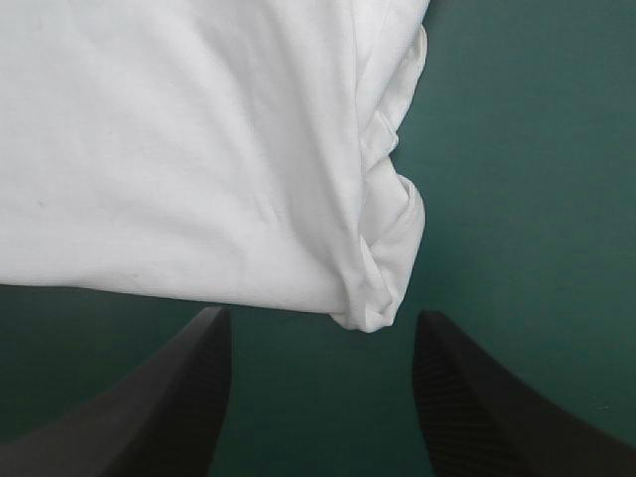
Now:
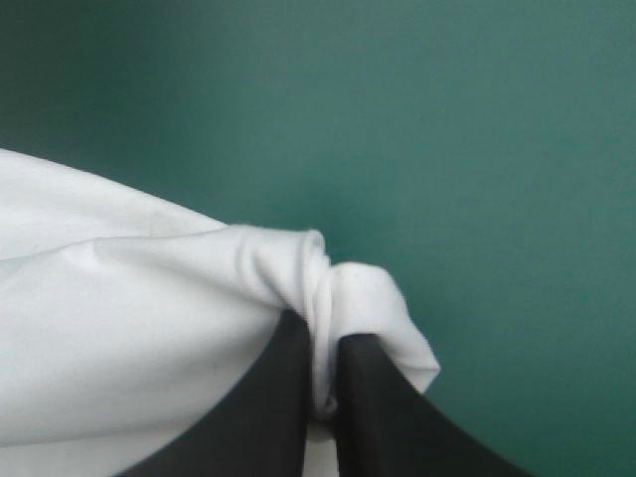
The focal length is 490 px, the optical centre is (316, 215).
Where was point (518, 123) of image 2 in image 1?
out of view
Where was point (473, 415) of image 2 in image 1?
out of view
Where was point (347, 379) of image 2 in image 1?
on the gripper
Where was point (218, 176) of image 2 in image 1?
out of view
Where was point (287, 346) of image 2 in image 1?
on the gripper
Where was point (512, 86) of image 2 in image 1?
out of view
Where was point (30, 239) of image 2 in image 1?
out of view
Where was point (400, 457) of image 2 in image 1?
on the gripper
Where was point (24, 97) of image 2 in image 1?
out of view
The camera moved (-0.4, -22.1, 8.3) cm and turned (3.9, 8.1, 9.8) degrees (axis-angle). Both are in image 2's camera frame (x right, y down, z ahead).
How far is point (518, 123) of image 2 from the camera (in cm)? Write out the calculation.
Match in image 1: out of view, so can't triangulate
Estimated depth: about 19.6 cm
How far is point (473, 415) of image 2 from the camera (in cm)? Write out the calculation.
Match in image 1: out of view, so can't triangulate
Estimated depth: about 19.1 cm
